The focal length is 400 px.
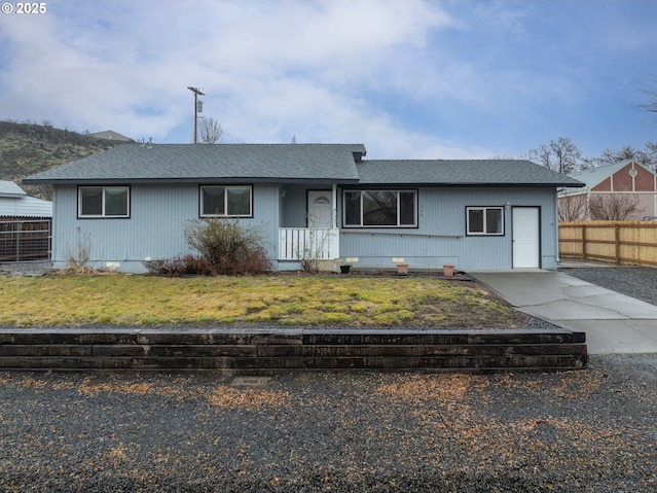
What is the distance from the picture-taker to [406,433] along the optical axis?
3.06 m

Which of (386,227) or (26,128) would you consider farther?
(26,128)

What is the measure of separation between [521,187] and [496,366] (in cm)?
945

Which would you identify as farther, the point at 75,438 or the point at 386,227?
the point at 386,227

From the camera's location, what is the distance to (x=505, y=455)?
8.99 feet

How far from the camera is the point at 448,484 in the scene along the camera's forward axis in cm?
243

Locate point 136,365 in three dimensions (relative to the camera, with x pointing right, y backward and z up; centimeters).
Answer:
(-212, -443, -132)

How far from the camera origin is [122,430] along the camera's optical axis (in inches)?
123

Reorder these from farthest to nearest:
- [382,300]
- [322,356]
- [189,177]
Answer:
[189,177], [382,300], [322,356]

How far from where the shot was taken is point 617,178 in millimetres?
29682

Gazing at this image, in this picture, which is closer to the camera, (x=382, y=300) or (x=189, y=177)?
(x=382, y=300)

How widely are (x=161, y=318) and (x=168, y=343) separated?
122 cm

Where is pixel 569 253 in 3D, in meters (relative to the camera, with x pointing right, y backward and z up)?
(10.42, -17.39, -0.31)

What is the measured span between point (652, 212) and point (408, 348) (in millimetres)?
35230

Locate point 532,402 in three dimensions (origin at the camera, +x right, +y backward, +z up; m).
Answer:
(1.84, -3.63, -1.41)

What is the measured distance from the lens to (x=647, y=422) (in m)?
3.24

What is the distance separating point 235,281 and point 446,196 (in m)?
7.19

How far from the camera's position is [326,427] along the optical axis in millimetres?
3166

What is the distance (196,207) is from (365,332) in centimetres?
844

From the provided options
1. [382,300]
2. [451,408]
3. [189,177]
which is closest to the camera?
[451,408]

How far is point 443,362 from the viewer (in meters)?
4.44

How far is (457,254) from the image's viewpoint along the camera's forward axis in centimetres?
1247

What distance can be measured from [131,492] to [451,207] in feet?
38.2
